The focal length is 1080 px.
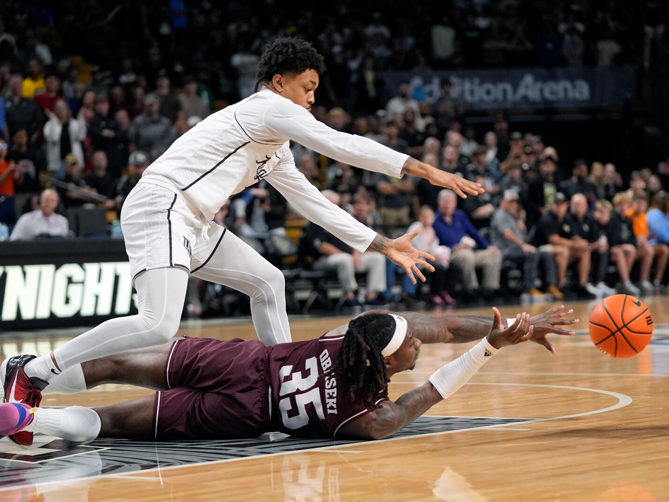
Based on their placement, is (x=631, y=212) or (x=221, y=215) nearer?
(x=221, y=215)

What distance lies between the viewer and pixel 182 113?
16.8 meters

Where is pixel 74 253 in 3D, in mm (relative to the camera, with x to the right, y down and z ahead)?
(-3098, 28, 12850)

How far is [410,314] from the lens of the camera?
17.0 feet

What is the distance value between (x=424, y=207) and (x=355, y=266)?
55.8 inches

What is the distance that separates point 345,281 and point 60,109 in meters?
4.85

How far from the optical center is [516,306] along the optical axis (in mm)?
15650

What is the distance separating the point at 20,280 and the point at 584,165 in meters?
10.4

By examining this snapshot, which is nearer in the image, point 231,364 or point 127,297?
point 231,364

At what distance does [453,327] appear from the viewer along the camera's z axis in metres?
5.31

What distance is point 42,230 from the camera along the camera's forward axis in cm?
1324

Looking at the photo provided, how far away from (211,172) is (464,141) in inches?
599

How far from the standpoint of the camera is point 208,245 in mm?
5832

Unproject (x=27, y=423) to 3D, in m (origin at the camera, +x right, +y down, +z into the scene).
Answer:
(-1.39, 0.78, 4.91)

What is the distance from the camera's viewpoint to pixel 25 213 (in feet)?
44.8

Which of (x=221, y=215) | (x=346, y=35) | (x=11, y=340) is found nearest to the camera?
(x=11, y=340)

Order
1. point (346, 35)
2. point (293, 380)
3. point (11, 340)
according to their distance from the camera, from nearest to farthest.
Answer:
1. point (293, 380)
2. point (11, 340)
3. point (346, 35)

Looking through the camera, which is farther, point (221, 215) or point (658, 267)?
point (658, 267)

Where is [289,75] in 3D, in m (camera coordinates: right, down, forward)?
(-0.24, -0.92, 5.67)

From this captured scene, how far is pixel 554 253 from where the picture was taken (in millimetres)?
17315

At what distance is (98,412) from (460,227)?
1132cm

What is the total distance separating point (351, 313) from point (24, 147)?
5.05m

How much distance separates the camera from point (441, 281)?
1613cm
